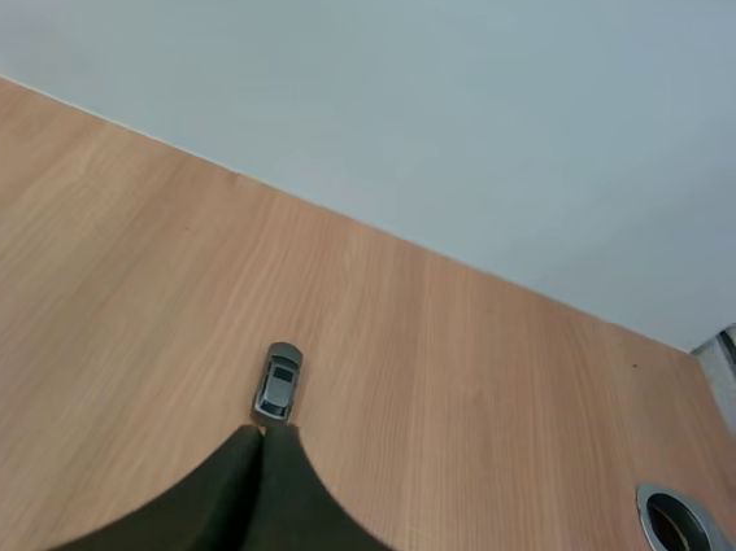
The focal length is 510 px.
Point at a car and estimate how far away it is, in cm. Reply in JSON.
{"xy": [284, 359], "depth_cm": 36.6}
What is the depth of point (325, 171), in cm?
49.2
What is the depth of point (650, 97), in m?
0.389
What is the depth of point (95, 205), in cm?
42.2
